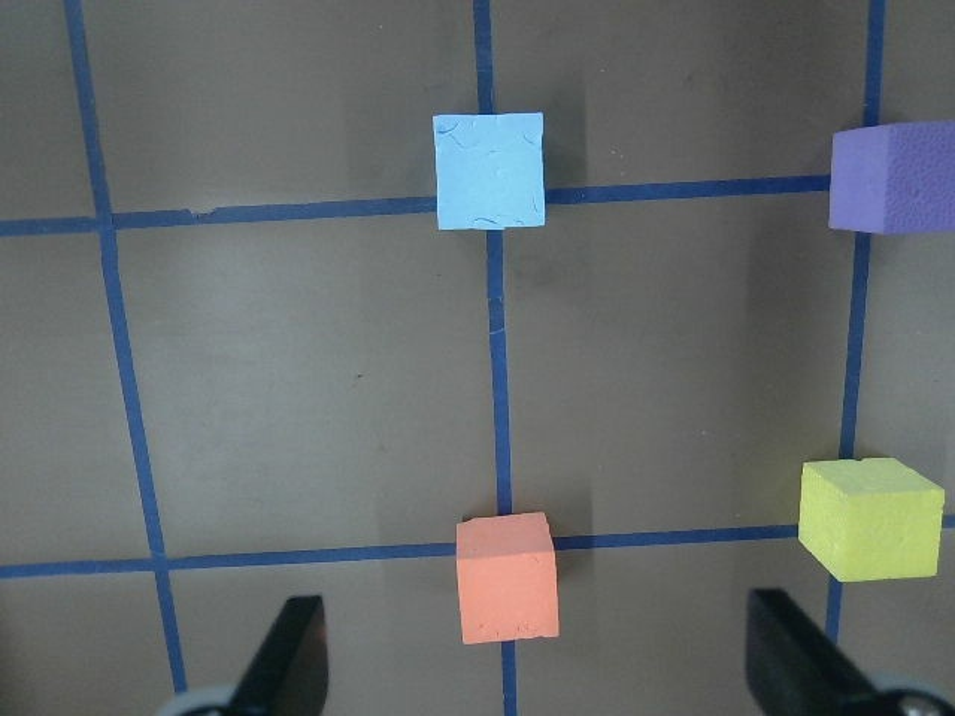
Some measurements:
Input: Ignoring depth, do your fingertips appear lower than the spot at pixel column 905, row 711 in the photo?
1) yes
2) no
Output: 2) no
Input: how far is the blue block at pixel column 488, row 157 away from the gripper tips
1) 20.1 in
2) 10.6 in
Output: 2) 10.6 in
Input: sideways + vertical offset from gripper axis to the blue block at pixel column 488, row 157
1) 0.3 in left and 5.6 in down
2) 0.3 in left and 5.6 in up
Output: 2) 0.3 in left and 5.6 in up
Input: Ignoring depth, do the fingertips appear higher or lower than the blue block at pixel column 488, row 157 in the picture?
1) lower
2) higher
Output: 1) lower
